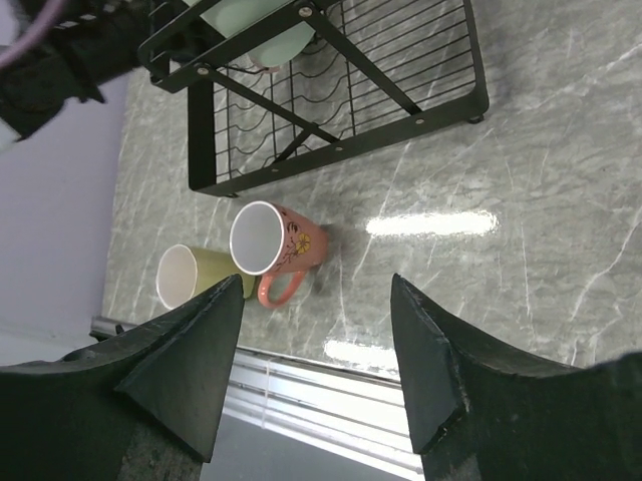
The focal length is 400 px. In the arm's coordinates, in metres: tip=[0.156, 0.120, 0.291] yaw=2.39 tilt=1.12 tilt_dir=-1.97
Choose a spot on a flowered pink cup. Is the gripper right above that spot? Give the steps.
Flowered pink cup: pixel (264, 255)
Spot straight below the gripper: (497, 290)
Offset right in the picture ≈ -0.241 m
Offset up in the picture ≈ 0.041 m
Picture right, in the arm's axes = (cos(yaw), sin(yaw)) = (cos(2.39), sin(2.39)) = (-0.731, 0.683)
Picture up, in the arm's axes = (-sin(yaw), cos(yaw)) = (-0.683, -0.731)
Move = offset right · picture right + offset up · picture up = -0.241 · (-0.731, 0.683) + 0.041 · (-0.683, -0.731) = (0.148, -0.195) m
Target = tip + move = (0.156, 0.120) + (0.148, -0.195) = (0.304, -0.075) m
Distance to move = √(0.148² + (-0.195)²) = 0.245 m
Lined up (within 0.02 m)? 0.245 ≥ 0.02, so no
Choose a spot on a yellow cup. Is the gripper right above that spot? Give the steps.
Yellow cup: pixel (188, 270)
Spot straight below the gripper: (497, 290)
Offset right in the picture ≈ -0.360 m
Offset up in the picture ≈ 0.025 m
Picture right, in the arm's axes = (cos(yaw), sin(yaw)) = (cos(2.39), sin(2.39)) = (-0.731, 0.683)
Picture up, in the arm's axes = (-sin(yaw), cos(yaw)) = (-0.683, -0.731)
Move = offset right · picture right + offset up · picture up = -0.360 · (-0.731, 0.683) + 0.025 · (-0.683, -0.731) = (0.246, -0.264) m
Target = tip + move = (0.156, 0.120) + (0.246, -0.264) = (0.402, -0.144) m
Distance to move = √(0.246² + (-0.264)²) = 0.361 m
Lined up (within 0.02 m)? 0.361 ≥ 0.02, so no
